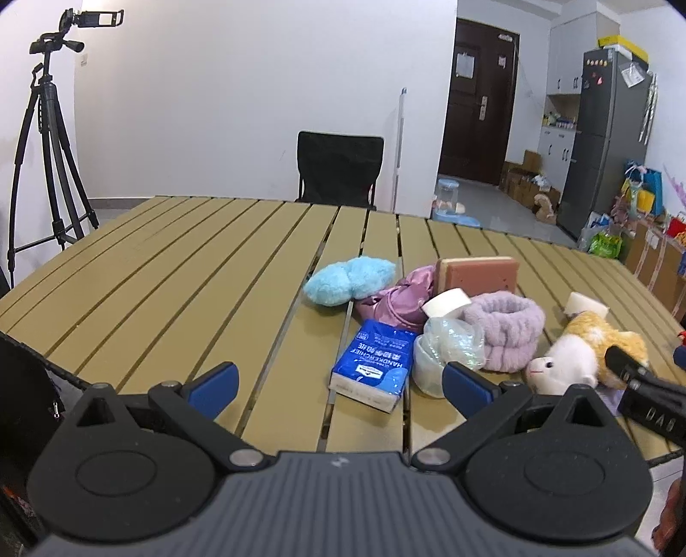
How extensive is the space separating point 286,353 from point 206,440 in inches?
8.57

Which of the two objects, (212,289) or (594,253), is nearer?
(212,289)

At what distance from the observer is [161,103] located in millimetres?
1603

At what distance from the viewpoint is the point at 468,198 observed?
298.4 centimetres

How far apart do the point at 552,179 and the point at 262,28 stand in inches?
131.29

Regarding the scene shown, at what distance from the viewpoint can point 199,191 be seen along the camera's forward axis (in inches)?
74.44

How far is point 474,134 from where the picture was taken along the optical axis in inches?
134.84

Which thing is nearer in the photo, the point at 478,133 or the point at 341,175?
the point at 341,175

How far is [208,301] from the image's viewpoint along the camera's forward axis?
33.7cm

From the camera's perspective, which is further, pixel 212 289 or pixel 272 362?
pixel 212 289

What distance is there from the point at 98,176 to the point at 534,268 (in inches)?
112.00

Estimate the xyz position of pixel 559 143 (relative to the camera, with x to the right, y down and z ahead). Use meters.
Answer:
(2.498, -1.639, 2.780)

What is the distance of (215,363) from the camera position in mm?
259

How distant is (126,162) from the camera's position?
72.36 inches

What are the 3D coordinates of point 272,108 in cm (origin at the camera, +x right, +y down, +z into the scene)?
(-39.5, -101.2, 158.8)

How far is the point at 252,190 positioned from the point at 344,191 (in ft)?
2.59

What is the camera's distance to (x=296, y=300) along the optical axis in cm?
35.6

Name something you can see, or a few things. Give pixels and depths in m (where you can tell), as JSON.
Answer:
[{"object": "blue tissue pack", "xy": [375, 364], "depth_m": 0.240}, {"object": "slatted desk", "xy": [180, 274], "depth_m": 0.381}, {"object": "small white tape roll", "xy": [446, 302], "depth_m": 0.268}, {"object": "crumpled clear plastic bag", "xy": [446, 347]}, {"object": "purple satin pouch", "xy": [399, 296], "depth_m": 0.297}]
